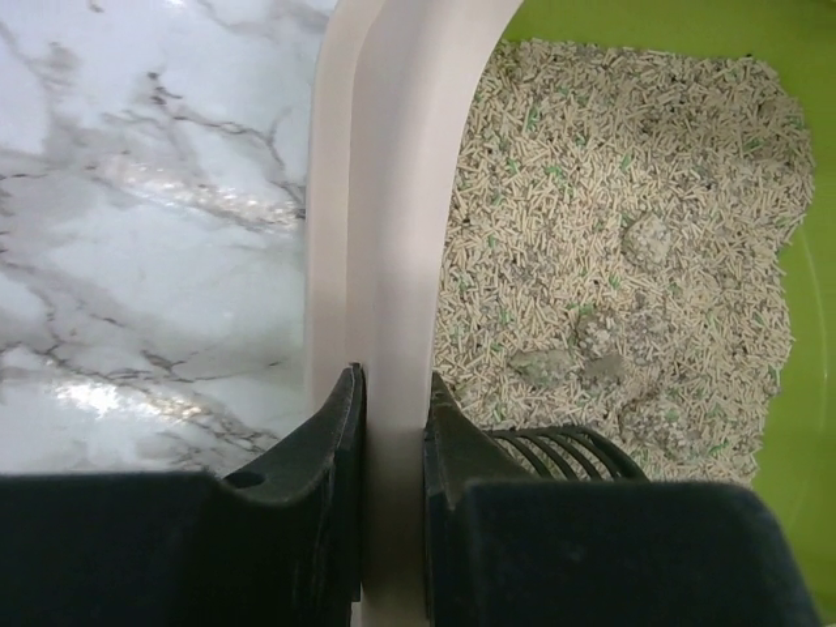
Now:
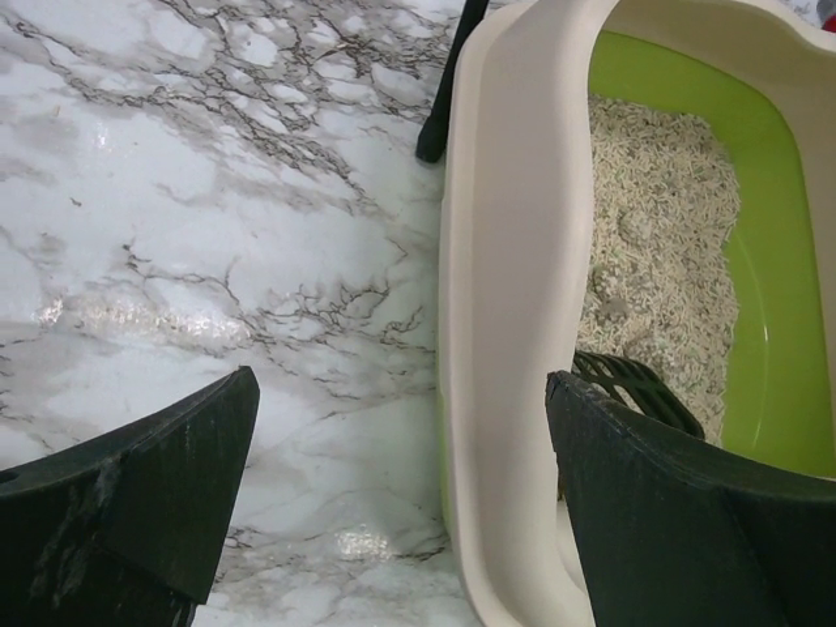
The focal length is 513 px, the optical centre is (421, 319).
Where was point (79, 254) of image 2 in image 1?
[95, 76]
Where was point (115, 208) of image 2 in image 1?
[143, 22]
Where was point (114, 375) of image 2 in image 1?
[129, 233]
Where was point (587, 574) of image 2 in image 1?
on the gripper
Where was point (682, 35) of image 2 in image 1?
out of view
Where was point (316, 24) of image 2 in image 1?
out of view
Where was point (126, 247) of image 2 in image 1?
[153, 76]
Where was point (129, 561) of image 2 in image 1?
on the gripper
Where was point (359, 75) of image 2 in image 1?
out of view
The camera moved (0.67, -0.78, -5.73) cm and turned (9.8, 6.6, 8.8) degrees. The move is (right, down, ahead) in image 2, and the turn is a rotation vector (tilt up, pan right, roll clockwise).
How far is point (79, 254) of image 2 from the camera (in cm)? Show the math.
In image 1: (95, 76)
Lens distortion: small
Without the rotation = (95, 76) rotated by (-9.8, -6.6, -8.8) degrees = (-1, 217)
Parallax in x = -1 − 79 = -80 px
Pixels from centre = -1 − 421 = -422 px
Depth = (focal length × move right − pixels from centre × move ahead) / parallax = (513 × 0.67 − (-422) × (-5.73)) / (-80) = (343.71 − 2418.06) / (-80) = -2074.35 / (-80) = 25.9 cm
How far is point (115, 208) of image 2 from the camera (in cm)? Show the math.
In image 1: (143, 22)
Lens distortion: small
Without the rotation = (143, 22) rotated by (-9.8, -6.6, -8.8) degrees = (49, 161)
Parallax in x = 49 − 115 = -66 px
Pixels from centre = 49 − 421 = -372 px
Depth = (focal length × move right − pixels from centre × move ahead) / parallax = (513 × 0.67 − (-372) × (-5.73)) / (-66) = (343.71 − 2131.56) / (-66) = -1787.85 / (-66) = 27.1 cm
